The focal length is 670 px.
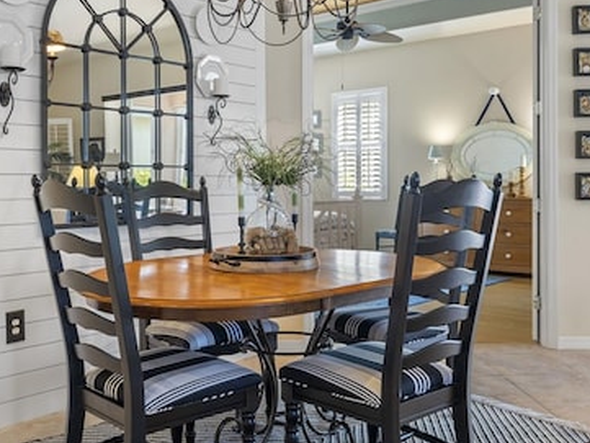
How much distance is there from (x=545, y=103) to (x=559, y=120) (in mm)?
133

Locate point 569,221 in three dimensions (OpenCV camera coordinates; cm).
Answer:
(166, 0, 409)

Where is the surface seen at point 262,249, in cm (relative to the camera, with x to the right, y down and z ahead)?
(-11, 9, 225)

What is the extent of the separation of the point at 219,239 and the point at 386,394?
79.9 inches

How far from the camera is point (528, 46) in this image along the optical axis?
750 centimetres

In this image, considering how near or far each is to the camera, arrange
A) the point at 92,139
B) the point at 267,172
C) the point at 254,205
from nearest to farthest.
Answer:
the point at 267,172, the point at 92,139, the point at 254,205

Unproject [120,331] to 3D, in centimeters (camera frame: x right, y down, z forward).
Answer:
(-44, 28, 170)

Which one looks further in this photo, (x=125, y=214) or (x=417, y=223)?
(x=125, y=214)

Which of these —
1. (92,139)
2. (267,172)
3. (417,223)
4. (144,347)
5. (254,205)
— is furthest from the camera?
(254,205)

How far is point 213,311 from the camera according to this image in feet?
5.46

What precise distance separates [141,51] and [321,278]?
5.98 ft

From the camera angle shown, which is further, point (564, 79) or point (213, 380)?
point (564, 79)

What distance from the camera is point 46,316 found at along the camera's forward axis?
298 cm

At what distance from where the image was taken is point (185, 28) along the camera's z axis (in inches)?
137

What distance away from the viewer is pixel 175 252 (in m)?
3.48

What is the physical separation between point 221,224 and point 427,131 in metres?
5.18

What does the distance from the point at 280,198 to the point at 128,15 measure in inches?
51.4

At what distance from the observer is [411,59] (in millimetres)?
8367

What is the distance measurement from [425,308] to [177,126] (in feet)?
8.73

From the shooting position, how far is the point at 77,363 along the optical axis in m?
2.05

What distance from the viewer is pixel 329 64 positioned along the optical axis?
909 centimetres

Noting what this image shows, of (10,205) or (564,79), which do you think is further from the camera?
(564,79)

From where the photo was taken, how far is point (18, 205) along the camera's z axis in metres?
2.85
